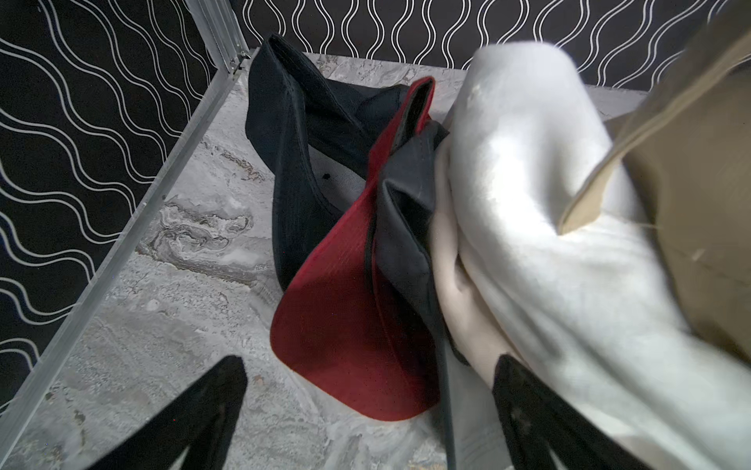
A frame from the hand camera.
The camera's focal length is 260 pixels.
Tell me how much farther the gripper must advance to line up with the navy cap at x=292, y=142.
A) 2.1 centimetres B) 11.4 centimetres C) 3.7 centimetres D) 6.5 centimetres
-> B
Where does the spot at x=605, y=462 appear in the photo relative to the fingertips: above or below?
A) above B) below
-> B
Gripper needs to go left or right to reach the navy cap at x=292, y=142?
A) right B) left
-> B
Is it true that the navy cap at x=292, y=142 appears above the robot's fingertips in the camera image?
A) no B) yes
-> B
